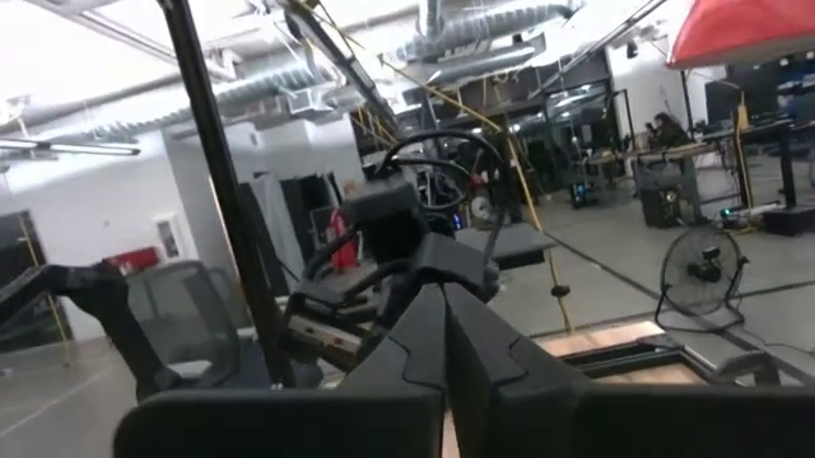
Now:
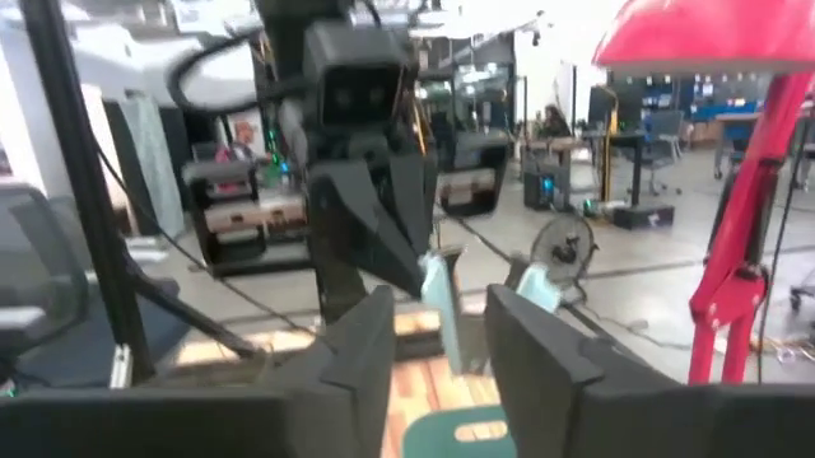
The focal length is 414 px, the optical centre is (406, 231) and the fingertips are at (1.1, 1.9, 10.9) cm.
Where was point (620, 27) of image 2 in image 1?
[693, 24]
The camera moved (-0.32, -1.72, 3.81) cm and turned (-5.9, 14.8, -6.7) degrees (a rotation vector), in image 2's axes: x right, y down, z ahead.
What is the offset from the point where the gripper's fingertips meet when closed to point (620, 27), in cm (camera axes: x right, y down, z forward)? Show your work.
In image 1: (693, 24)
Lens distortion: small
Without the rotation = (693, 24) rotated by (5.9, -14.8, 6.7) degrees = (587, 28)
Parallax in x = 587 - 620 = -33 px
Pixels from centre = 587 - 406 = 181 px
Depth = (focal length · move right - pixels from centre · move ahead) / parallax = (414 · (-0.32) - 181 · 3.81) / (-33) = (-132.48 - 689.61) / (-33) = -822.09 / (-33) = 24.9 cm
Right of the camera ≈ 13.1 cm
Down from the camera ≈ -12.5 cm
Offset = (right, down, depth) - fingertips = (13.1, -12.5, 24.9) - (1.1, 1.9, 10.9) = (12.0, -14.4, 14.0) cm
Between the fingers? no
